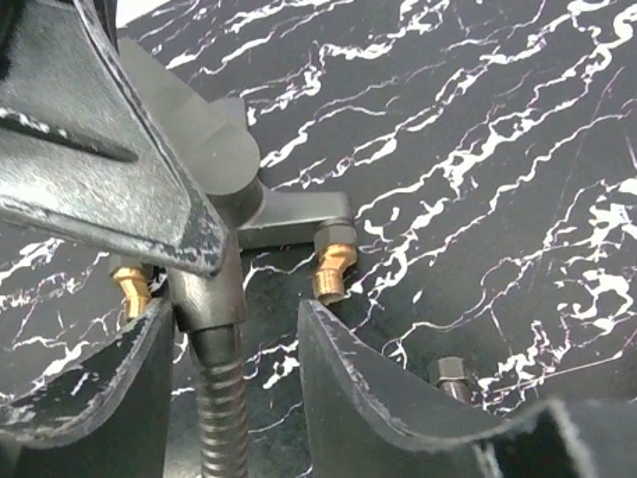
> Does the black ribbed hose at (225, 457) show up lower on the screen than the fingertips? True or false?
True.
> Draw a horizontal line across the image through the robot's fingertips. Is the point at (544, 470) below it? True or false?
True.
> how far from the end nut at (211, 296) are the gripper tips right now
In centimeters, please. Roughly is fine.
1
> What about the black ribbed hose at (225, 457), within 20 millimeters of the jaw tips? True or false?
False.
